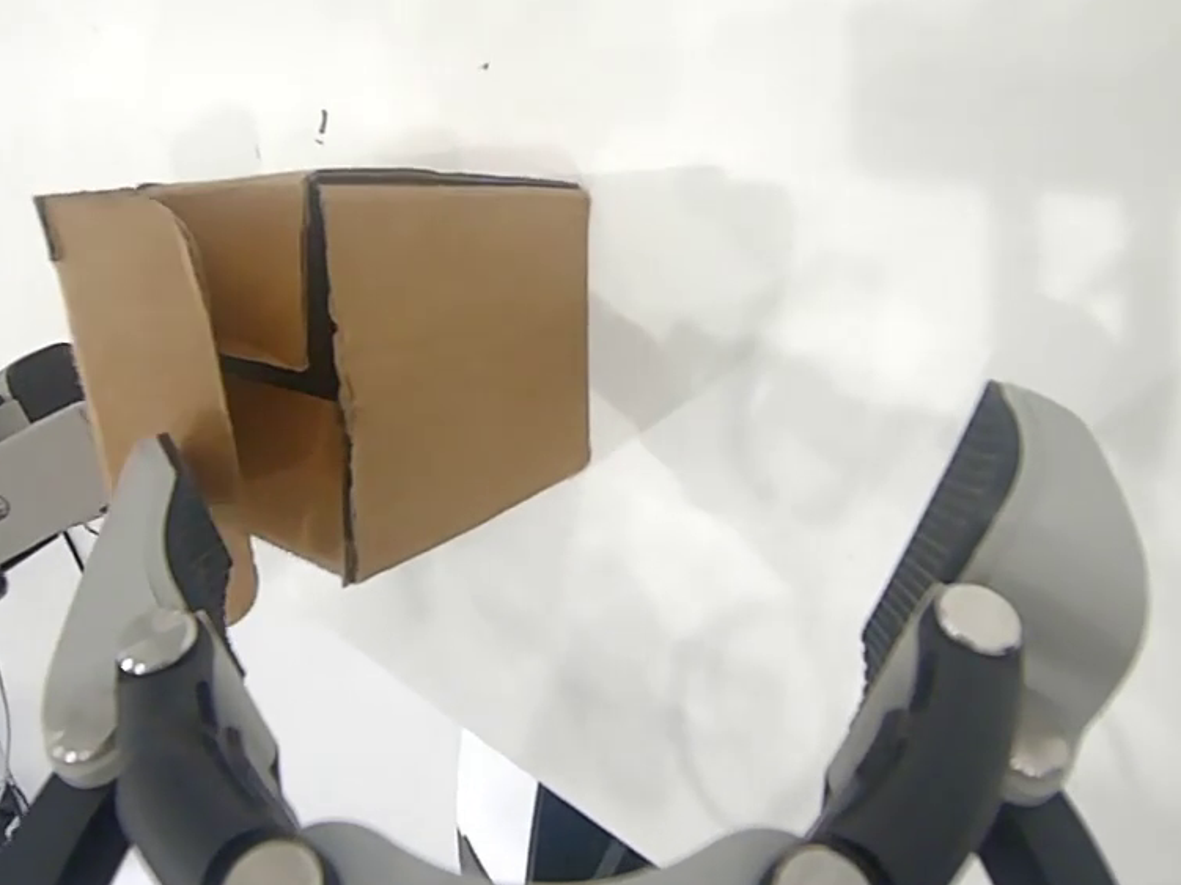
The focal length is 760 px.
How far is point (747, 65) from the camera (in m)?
0.17
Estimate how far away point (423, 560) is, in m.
0.28
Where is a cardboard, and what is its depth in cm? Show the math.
Position in the image: (357, 359)
Edge pixels: (311, 173), (349, 582)
Apparent size = √((349 - 311)² + (582 - 173)²) = 411 px
Actual size ≈ 8.3 cm
Distance = focal length × actual size / apparent size = 760 × 8.3 / 411 = 15.3 cm
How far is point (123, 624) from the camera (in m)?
0.09
